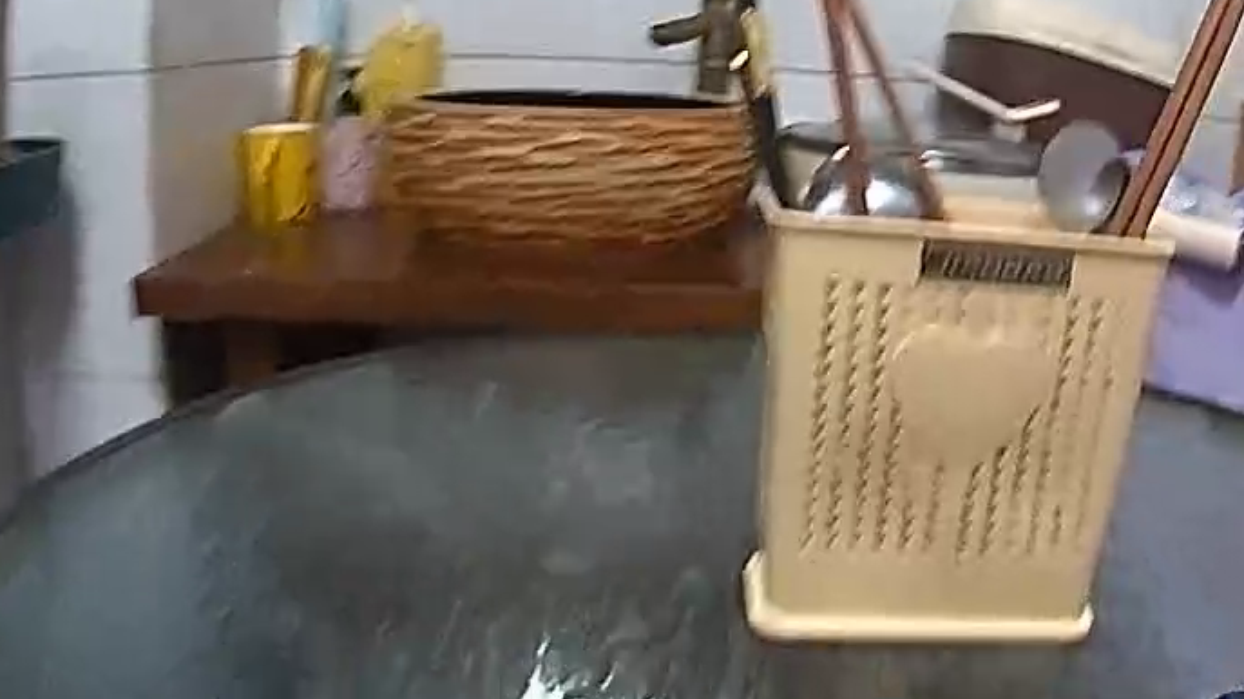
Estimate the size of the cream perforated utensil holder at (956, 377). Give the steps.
True span ~ 13.3 cm
Opposite edges: (765, 424), (1126, 446)
Apparent span = sqrt((1126 - 765)**2 + (446 - 424)**2) = 362 px
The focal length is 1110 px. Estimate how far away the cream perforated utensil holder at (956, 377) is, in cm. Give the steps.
Distance from the camera = focal length * true span / apparent span = 1110 * 13.3 / 362 = 40.8 cm
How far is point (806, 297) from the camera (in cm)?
36.7
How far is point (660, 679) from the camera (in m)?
0.378
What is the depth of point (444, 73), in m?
1.320
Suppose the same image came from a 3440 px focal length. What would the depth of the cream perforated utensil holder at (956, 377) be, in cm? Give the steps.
Distance from the camera = focal length * true span / apparent span = 3440 * 13.3 / 362 = 126.4 cm
